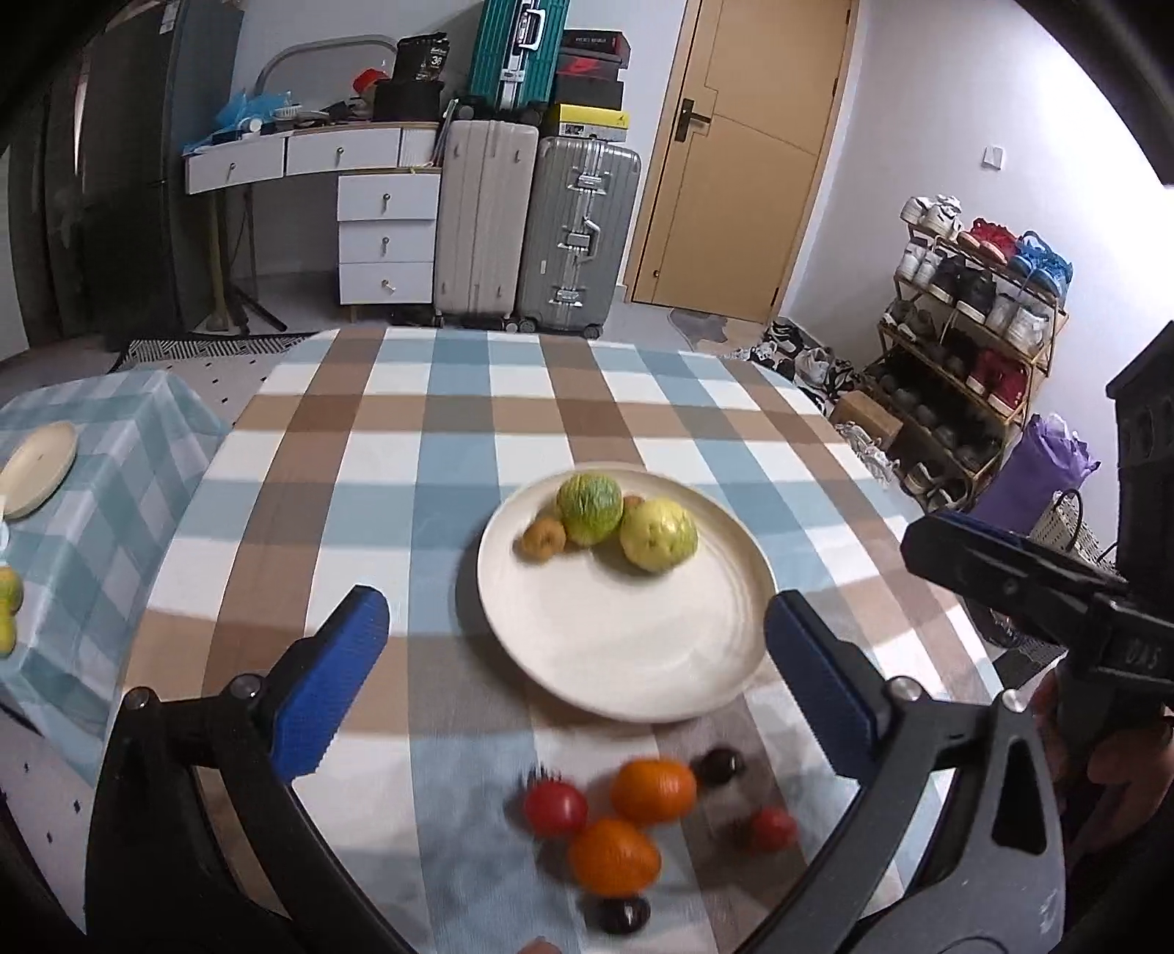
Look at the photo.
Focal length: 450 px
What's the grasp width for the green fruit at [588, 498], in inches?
1.8 in
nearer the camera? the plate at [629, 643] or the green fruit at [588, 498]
the plate
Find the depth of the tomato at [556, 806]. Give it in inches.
7.0 in
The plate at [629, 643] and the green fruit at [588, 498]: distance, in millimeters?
109 mm
